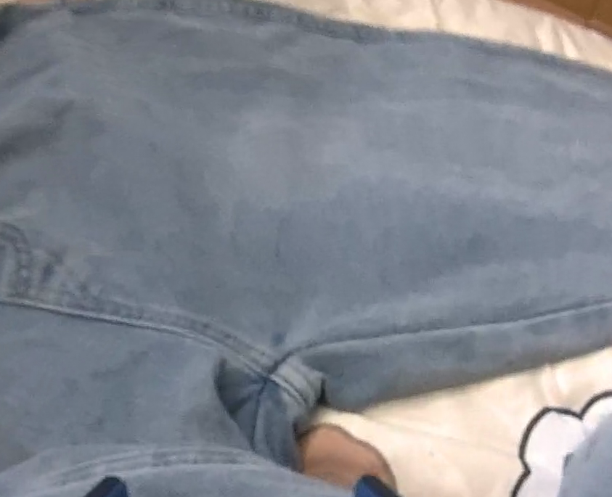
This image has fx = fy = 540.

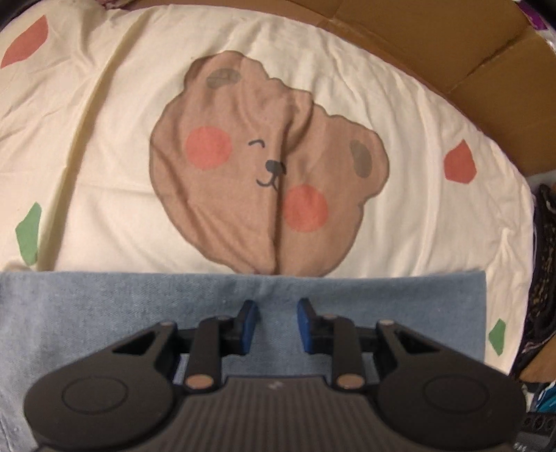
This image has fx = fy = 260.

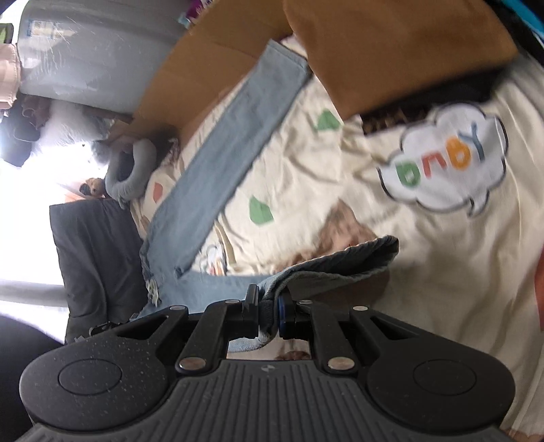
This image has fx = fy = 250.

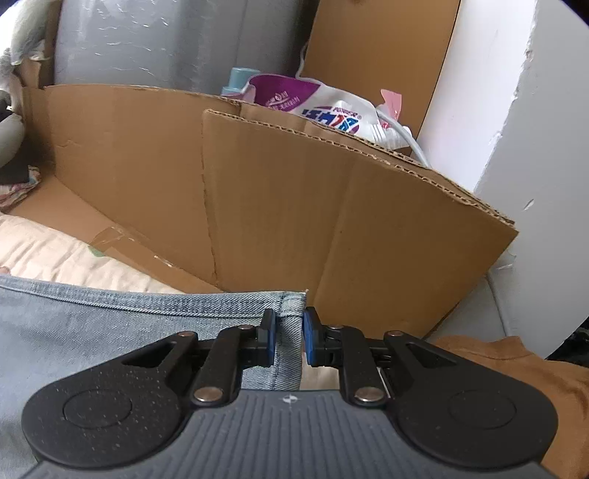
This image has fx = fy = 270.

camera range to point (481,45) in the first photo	37.3 cm
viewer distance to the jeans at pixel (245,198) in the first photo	25.6 cm
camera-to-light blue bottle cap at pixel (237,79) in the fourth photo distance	30.1 cm
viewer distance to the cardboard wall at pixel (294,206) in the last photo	21.2 cm
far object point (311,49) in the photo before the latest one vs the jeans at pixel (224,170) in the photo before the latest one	the jeans at pixel (224,170) in the photo before the latest one
